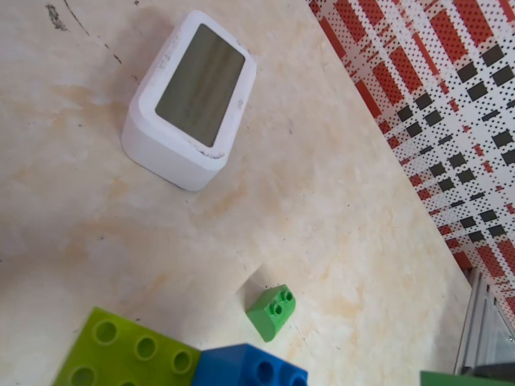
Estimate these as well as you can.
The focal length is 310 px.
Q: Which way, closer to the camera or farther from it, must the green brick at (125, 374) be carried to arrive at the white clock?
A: farther
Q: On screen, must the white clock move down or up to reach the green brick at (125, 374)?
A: down
